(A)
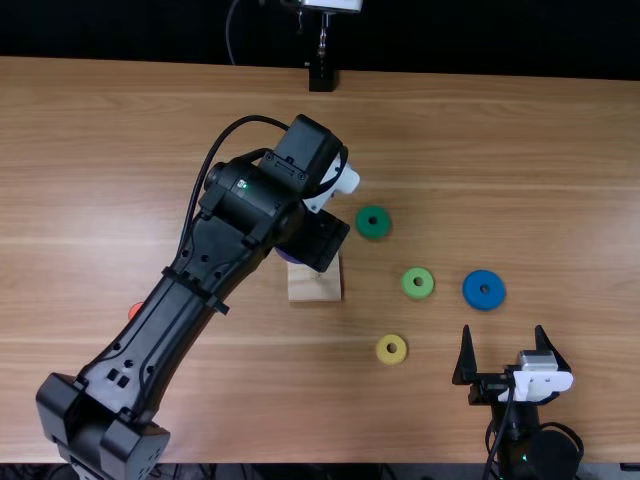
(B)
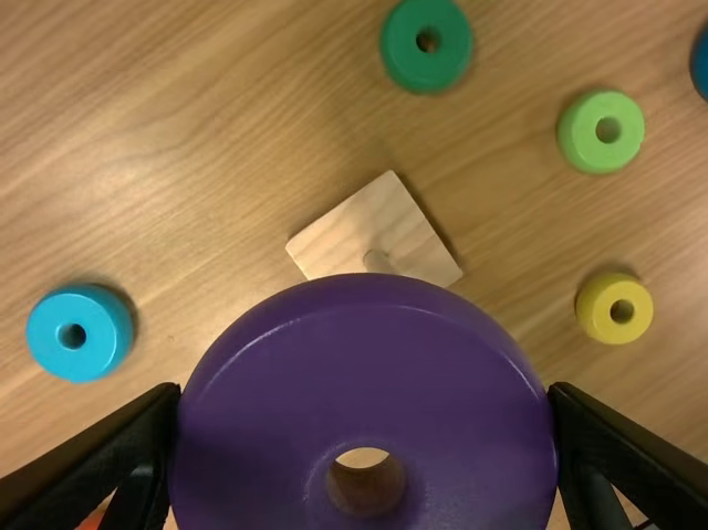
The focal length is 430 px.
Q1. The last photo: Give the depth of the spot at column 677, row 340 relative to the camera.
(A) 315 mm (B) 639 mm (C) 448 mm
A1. (A)

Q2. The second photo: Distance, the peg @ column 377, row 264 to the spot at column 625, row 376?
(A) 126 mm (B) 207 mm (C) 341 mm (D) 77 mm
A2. (B)

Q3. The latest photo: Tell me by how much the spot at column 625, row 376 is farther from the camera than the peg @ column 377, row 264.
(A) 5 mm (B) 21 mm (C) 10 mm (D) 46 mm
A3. (D)

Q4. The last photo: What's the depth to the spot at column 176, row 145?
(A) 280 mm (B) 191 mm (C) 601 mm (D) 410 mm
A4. (A)

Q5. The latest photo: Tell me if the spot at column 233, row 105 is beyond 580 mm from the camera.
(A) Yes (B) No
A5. (B)

